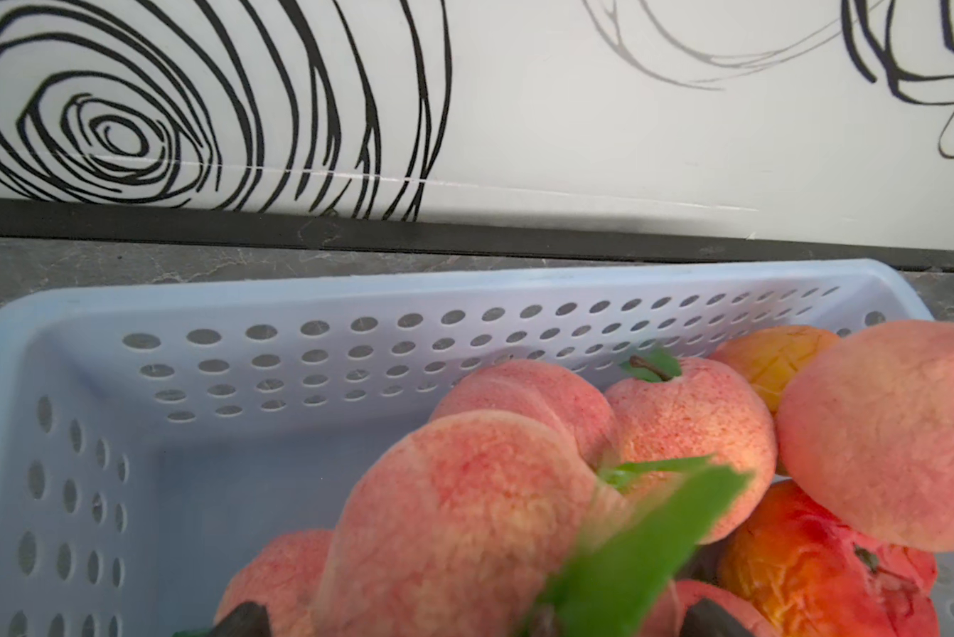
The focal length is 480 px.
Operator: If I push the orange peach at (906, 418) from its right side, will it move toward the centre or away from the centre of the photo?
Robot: toward the centre
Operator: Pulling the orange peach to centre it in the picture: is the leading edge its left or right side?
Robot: left
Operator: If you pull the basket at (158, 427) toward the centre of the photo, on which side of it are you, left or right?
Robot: right
